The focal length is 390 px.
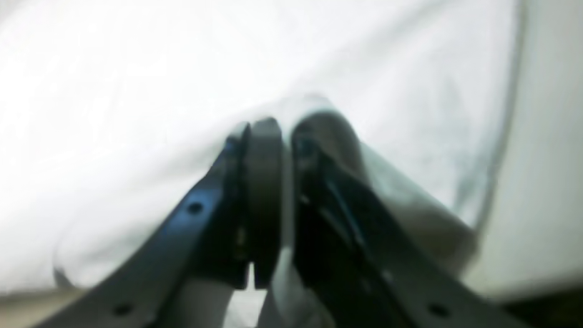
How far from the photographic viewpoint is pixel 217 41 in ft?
1.076

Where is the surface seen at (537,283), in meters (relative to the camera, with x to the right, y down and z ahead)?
(0.103, 0.050, 0.159)

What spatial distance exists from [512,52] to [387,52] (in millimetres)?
70

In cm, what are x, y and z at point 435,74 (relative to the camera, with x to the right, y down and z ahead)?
(8.2, -5.1, 22.0)

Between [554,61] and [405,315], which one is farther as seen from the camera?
[554,61]

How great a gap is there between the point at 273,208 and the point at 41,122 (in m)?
0.412

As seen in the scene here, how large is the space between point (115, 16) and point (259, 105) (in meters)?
0.258

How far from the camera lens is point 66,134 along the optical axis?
0.383m

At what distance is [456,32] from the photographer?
22.5cm

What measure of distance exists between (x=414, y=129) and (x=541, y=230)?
78mm

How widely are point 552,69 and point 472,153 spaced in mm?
58

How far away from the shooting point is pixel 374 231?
0.246 feet

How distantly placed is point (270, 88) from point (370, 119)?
8.4 cm

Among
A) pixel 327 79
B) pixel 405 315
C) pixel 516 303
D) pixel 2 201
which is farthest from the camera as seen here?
pixel 2 201

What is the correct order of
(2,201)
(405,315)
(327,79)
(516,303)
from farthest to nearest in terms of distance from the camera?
(2,201) → (327,79) → (516,303) → (405,315)

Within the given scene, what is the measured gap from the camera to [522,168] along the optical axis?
0.181 meters

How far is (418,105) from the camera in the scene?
217mm

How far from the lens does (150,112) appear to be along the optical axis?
13.11 inches

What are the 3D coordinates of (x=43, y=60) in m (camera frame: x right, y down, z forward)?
(-0.292, -0.122, 0.474)

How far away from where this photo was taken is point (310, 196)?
9.5cm

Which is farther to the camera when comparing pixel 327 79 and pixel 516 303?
pixel 327 79

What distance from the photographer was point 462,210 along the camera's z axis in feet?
0.605

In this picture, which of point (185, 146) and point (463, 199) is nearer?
point (463, 199)
